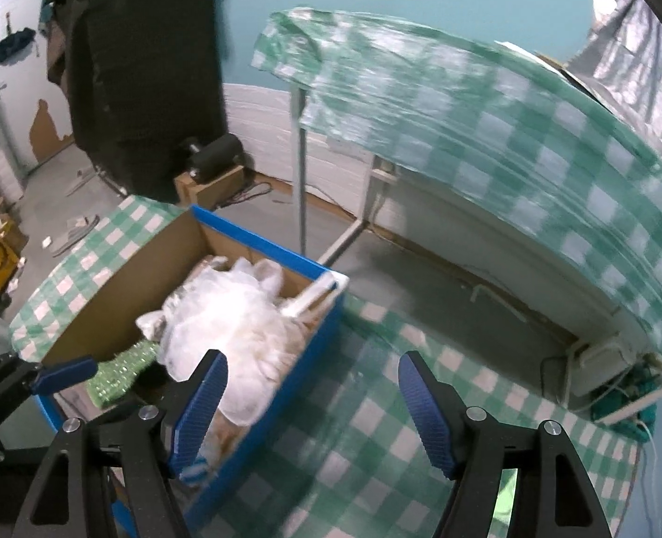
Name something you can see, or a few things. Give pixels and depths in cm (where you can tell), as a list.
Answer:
- white mesh bath pouf [236,325]
- black stand [148,72]: 61.6 cm
- green glittery sponge [124,372]: 23.2 cm

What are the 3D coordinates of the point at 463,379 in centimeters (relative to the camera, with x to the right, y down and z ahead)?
(16.9, 13.5, 31.7)

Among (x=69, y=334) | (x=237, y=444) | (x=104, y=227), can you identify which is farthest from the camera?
(x=104, y=227)

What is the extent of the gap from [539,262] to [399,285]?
1.470 feet

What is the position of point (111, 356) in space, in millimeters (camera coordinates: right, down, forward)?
(-280, 110, 278)

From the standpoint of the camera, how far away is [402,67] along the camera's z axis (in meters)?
0.259

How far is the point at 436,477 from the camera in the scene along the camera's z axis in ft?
0.823

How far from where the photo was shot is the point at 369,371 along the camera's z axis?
1.031 ft

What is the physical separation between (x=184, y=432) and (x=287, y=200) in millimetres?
1071

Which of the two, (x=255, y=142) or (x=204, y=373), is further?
(x=255, y=142)

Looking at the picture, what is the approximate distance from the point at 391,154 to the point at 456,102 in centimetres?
10.1

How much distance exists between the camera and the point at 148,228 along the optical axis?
0.451m

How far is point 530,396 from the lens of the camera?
29.6 centimetres

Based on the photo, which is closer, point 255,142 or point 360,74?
point 360,74

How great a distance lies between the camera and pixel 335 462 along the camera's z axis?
24.6cm

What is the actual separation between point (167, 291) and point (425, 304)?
0.718 meters

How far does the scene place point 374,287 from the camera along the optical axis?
2.851 ft

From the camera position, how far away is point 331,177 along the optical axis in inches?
37.92
